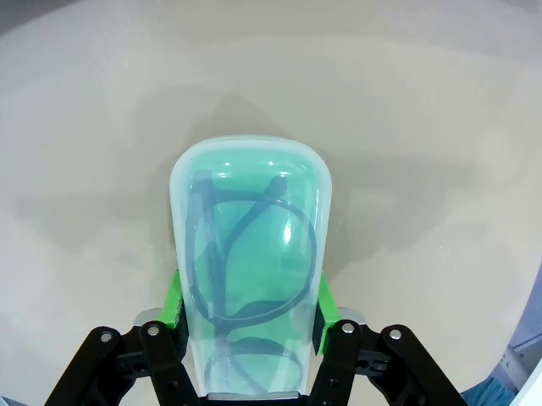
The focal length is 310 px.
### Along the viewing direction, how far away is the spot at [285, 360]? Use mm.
128 mm

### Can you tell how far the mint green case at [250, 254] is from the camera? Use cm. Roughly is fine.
11 cm

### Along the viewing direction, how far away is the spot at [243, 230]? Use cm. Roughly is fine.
11 cm

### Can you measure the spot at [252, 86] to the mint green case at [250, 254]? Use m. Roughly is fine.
0.07 m

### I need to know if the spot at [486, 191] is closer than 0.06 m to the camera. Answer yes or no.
No

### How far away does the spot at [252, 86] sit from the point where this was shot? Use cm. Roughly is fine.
12 cm

